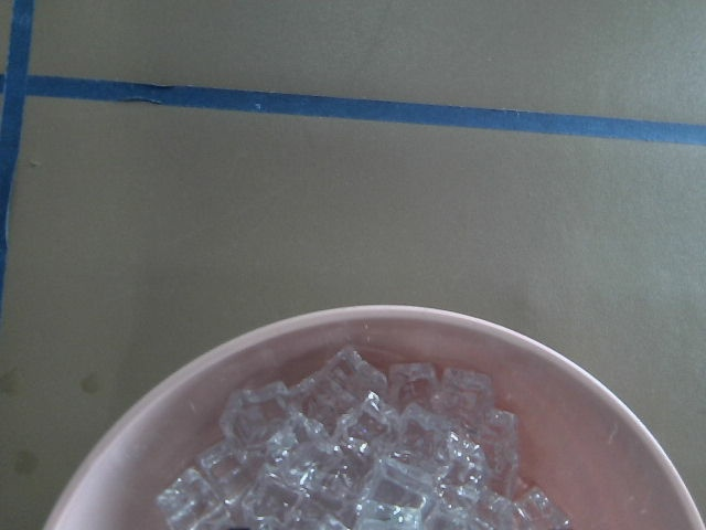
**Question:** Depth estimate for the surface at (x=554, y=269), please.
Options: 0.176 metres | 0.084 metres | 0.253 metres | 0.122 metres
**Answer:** 0.253 metres

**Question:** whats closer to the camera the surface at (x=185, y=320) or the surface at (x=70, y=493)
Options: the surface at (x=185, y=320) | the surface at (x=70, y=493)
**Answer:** the surface at (x=70, y=493)

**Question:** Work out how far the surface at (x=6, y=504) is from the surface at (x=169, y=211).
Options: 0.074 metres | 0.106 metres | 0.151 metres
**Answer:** 0.151 metres

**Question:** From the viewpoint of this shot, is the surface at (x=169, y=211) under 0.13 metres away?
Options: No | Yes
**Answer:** No

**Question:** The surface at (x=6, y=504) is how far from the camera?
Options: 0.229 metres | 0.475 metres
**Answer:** 0.229 metres

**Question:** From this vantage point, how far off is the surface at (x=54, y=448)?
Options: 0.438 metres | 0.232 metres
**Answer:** 0.232 metres

